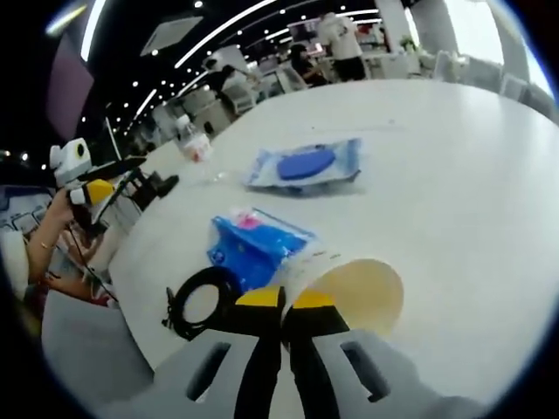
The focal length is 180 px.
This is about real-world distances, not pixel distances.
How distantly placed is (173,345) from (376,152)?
0.427m

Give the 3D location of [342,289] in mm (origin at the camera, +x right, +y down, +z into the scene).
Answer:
(30, 42, 84)

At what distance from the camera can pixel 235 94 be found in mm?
2524

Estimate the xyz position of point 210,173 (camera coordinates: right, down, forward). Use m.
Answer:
(-0.196, -0.089, 0.471)

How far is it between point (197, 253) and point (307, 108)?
1.853ft

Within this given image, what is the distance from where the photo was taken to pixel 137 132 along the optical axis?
358.7cm

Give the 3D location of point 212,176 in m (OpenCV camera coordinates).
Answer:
(-0.181, -0.076, 0.449)

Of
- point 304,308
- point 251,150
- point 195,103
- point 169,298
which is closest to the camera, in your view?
point 304,308

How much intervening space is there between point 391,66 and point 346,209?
2.905 m

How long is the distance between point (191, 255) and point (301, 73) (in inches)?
94.21

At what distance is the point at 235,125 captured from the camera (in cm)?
78.3

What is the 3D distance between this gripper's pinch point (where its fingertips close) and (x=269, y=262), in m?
0.066

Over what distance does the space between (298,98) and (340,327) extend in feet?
2.912

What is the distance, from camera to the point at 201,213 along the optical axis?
346 mm

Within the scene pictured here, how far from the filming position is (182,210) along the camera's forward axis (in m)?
0.390

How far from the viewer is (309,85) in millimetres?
1952

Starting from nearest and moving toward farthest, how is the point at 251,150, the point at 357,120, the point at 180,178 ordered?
the point at 357,120 → the point at 251,150 → the point at 180,178

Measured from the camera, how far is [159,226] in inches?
15.22

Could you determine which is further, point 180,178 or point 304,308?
point 180,178

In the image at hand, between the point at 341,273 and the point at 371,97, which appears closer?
the point at 341,273

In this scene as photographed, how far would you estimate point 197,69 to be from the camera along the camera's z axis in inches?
148.26

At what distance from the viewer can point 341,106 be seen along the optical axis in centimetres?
49.6

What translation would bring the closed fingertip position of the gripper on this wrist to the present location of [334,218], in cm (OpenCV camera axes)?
(5.2, -4.0, 9.2)

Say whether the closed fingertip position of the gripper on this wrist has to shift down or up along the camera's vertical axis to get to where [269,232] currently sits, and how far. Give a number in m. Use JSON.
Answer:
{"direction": "up", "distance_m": 0.023}

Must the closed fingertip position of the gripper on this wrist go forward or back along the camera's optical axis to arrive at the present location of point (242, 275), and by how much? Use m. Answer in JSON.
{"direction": "forward", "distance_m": 0.074}

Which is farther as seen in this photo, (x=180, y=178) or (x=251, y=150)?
(x=180, y=178)

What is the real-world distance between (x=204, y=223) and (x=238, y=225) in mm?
91
